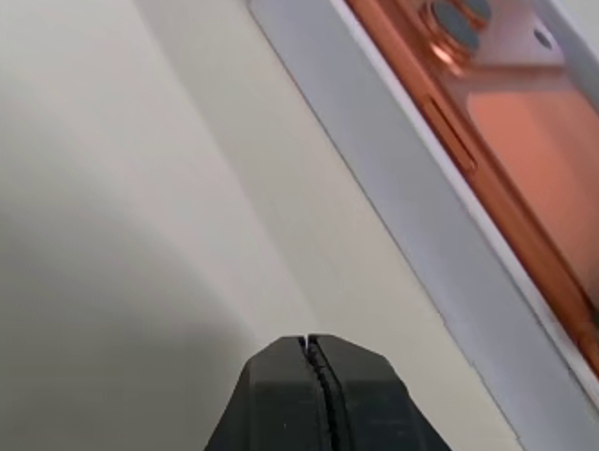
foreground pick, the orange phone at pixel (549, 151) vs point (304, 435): point (304, 435)
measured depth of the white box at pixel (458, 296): 5.8 inches
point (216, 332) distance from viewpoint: 4.8 inches
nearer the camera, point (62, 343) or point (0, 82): point (62, 343)
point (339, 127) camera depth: 6.4 inches
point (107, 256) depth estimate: 4.7 inches
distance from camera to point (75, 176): 4.9 inches
